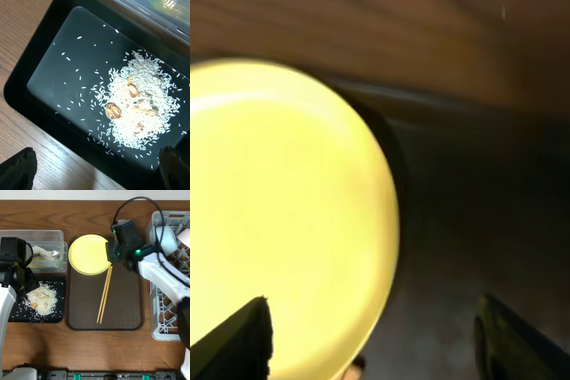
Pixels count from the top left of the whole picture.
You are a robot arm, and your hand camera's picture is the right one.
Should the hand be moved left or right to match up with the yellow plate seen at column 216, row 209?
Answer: left
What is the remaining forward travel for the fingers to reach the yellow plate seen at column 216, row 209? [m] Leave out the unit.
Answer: 0.115
